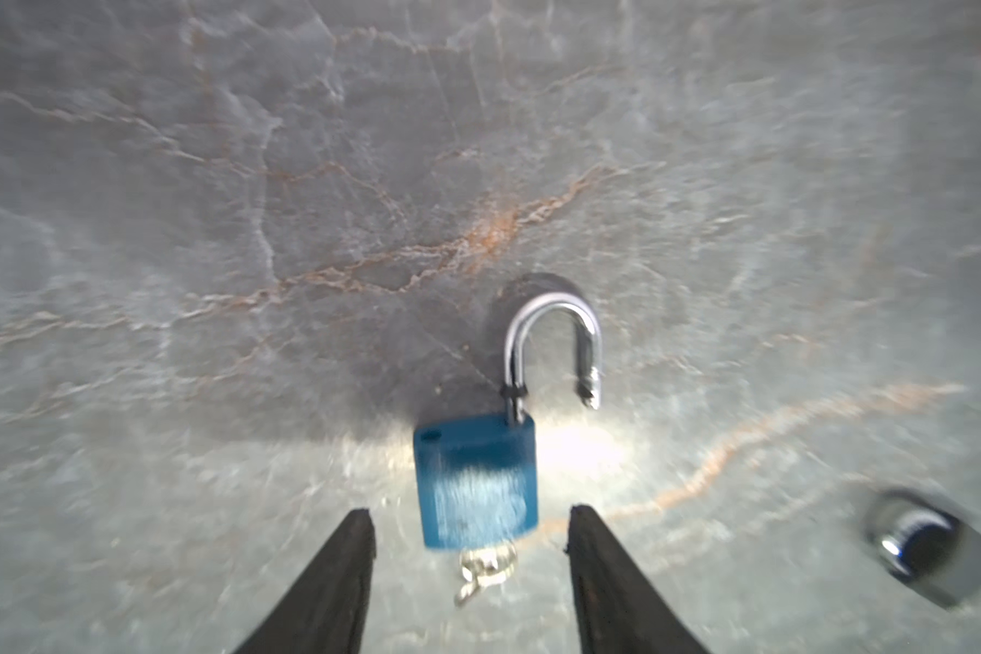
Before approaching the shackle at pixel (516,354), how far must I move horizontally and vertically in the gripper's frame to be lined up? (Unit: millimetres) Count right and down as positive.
[17, -29]
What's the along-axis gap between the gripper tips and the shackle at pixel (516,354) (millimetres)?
35
